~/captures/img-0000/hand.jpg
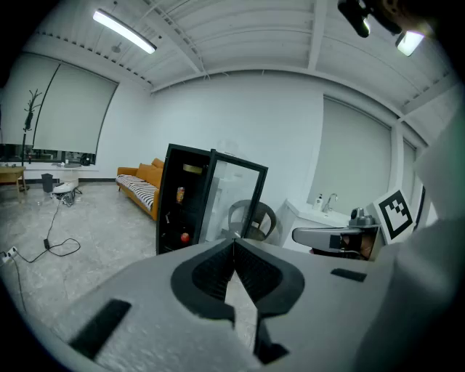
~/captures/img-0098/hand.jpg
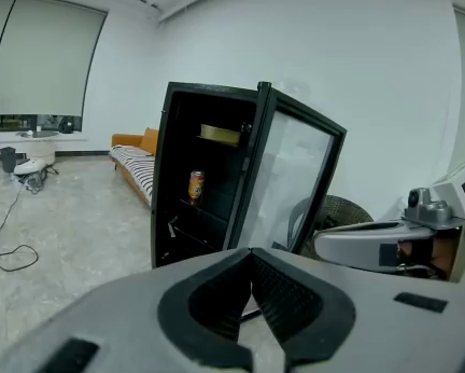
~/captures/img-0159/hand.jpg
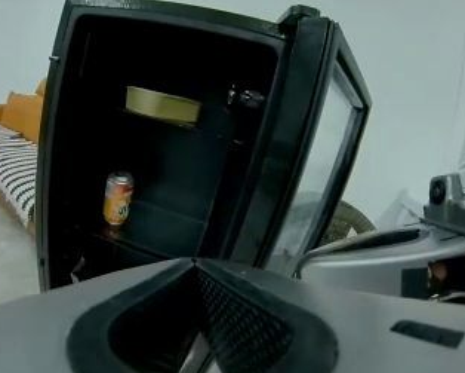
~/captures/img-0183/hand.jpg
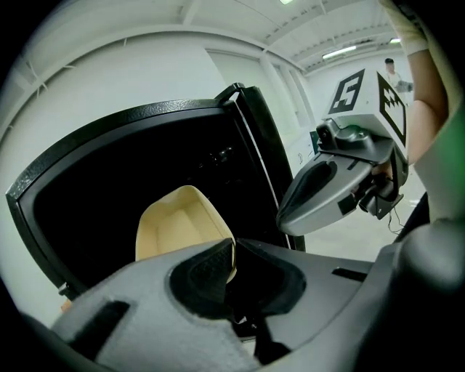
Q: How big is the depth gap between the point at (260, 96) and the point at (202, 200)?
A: Roughly 0.1 ft
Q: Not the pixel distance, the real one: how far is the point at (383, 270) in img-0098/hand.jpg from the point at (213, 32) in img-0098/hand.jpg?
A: Roughly 7.2 ft
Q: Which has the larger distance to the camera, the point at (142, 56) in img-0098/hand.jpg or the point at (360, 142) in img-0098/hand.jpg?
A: The point at (142, 56) in img-0098/hand.jpg
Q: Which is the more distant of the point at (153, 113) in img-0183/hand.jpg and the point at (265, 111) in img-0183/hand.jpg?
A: The point at (265, 111) in img-0183/hand.jpg
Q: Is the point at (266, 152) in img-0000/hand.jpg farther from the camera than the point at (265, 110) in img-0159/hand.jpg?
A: Yep
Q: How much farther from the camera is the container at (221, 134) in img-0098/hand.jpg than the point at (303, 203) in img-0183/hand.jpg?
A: 1.6 ft
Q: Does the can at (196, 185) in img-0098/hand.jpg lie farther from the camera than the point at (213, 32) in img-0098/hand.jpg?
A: Nope
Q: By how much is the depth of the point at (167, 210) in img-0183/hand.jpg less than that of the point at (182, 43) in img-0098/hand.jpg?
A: 5.0 ft
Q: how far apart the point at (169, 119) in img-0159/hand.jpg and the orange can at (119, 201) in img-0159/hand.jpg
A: Roughly 0.7 ft
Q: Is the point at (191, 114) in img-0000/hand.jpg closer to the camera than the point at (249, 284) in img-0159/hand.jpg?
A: Nope
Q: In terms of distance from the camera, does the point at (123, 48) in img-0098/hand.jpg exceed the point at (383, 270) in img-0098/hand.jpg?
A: Yep
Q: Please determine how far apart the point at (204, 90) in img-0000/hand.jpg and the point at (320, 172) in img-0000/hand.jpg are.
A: Roughly 7.4 ft
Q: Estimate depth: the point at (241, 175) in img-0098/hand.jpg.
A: Roughly 1.3 ft
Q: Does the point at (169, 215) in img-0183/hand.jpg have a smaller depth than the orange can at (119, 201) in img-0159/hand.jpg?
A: Yep
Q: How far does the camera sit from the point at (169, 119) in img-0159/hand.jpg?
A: Roughly 1.3 ft
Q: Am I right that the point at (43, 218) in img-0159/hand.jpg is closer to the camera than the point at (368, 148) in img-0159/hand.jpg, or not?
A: Yep
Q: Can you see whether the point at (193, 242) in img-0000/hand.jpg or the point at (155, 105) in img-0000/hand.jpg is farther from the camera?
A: The point at (155, 105) in img-0000/hand.jpg
